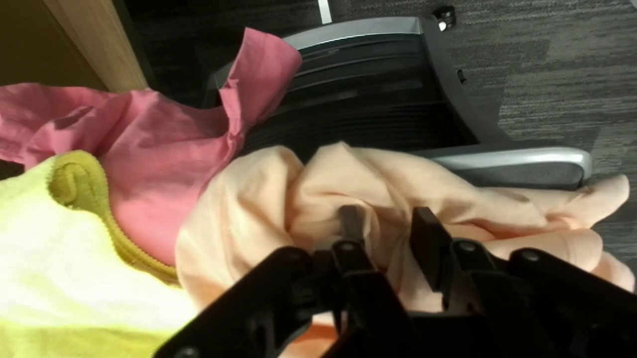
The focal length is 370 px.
(1) What depth does the camera see pixel (x=118, y=198) at?
Solution: Close to 21.8 cm.
(2) 10 cm — is pixel (x=120, y=193) closer than that to the camera?
Solution: No.
(3) pixel (x=463, y=127) further than 70 cm from cam
Solution: No.
(4) Taking depth into account, what's the distance between pixel (x=430, y=45) and pixel (x=337, y=70)?
Solution: Straight line: 16.4 cm.
(5) What is the distance between the camera and pixel (x=157, y=320)?
Solution: The camera is 25.0 cm from pixel (x=157, y=320).
(6) What's the camera depth reading for pixel (x=430, y=45)?
Solution: About 59.4 cm.
